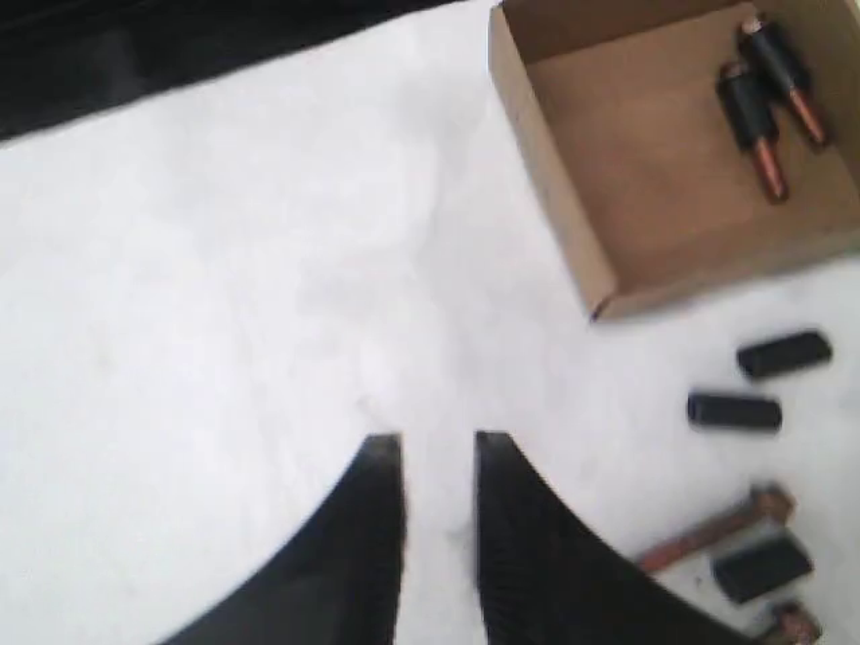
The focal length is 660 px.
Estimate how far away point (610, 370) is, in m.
0.318
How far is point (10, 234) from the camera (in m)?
0.361
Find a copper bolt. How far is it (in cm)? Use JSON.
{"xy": [769, 503], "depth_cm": 29.0}
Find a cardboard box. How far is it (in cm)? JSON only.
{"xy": [659, 208], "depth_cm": 34.1}
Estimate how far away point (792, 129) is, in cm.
35.1
